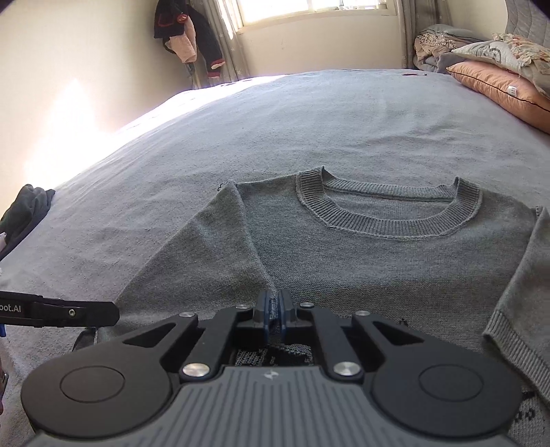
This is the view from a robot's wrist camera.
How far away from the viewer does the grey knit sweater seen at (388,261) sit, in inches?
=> About 7.0 in.
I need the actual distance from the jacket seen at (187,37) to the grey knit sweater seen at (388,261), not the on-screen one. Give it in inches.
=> Roughly 97.1 in in a straight line.
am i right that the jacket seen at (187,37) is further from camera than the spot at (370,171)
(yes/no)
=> yes
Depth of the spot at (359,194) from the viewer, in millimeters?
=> About 252 mm.
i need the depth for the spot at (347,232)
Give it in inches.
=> Estimated at 8.4 in.
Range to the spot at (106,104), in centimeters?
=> It's roughly 149.9 cm from the lens.
